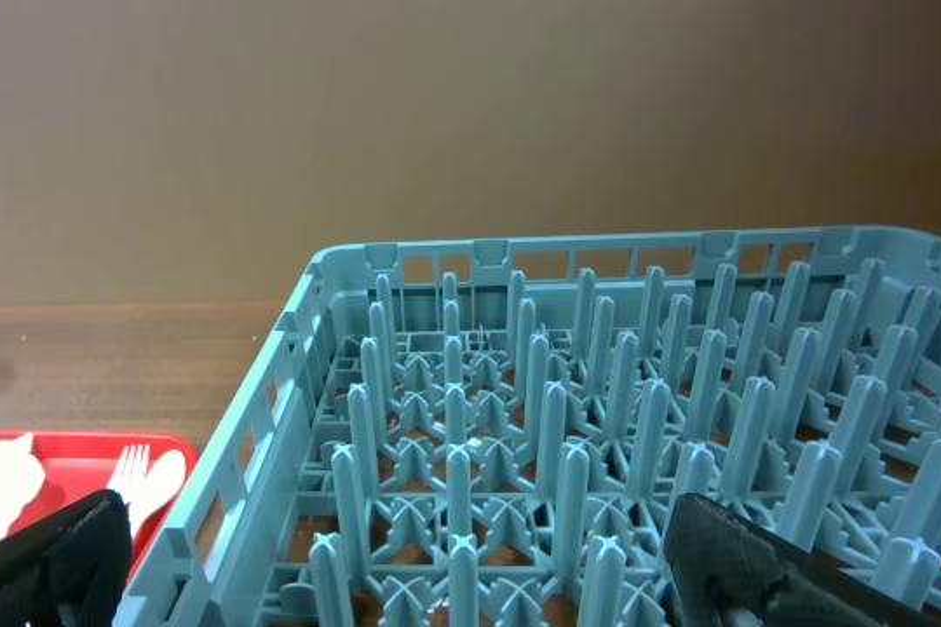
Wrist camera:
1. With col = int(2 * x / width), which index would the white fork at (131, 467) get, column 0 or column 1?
column 0
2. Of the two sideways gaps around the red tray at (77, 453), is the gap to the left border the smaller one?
yes
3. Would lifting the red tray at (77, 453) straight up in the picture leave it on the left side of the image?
yes
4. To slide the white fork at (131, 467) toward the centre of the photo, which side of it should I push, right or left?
left
